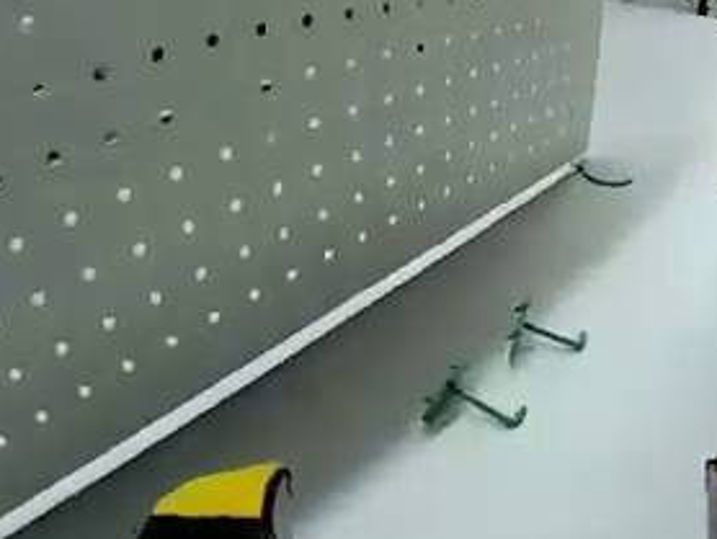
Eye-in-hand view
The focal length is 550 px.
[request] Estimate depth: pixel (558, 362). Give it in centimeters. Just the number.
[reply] 29.1
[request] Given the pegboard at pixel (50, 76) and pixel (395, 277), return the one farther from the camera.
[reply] pixel (395, 277)
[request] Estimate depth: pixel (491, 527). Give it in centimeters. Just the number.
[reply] 21.4
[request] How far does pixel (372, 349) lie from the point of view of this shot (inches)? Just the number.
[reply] 12.5
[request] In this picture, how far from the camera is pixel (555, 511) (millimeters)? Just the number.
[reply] 214
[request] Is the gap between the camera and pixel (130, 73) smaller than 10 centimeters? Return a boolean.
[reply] False
